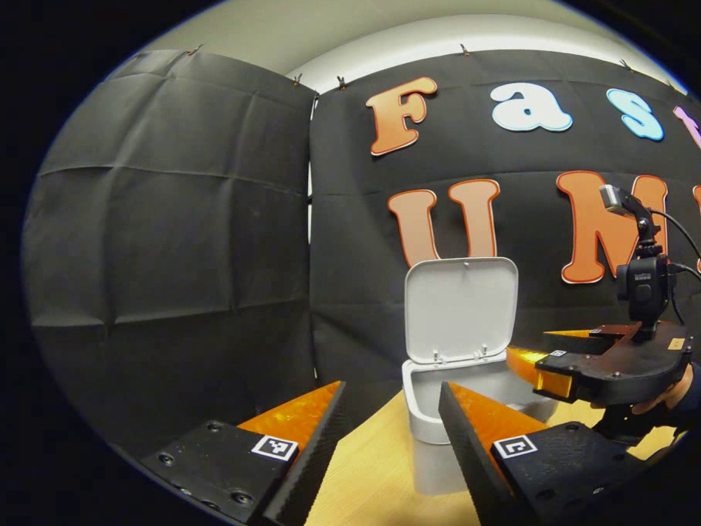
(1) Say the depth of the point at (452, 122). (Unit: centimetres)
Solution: 63.8 centimetres
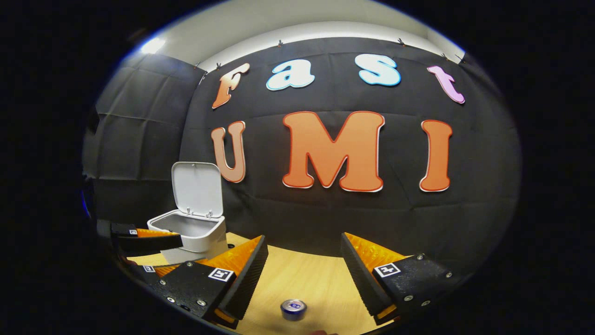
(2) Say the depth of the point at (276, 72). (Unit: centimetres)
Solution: 57.7 centimetres
